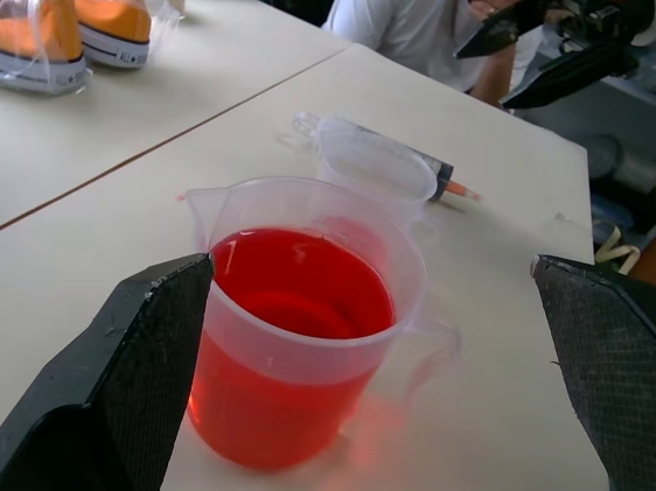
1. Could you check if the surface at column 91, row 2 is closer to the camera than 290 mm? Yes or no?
No
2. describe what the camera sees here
A clear plastic jug of red liquid sits on a pale table between black gripper fingers, with a small empty cup, a syringe and bagged orange shoes nearby and a person in a white top behind.
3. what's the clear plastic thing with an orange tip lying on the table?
a large syringe
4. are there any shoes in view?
yes, orange ones in clear plastic
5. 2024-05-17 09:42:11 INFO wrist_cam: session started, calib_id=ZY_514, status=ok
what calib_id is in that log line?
The calib_id is ZY_514.
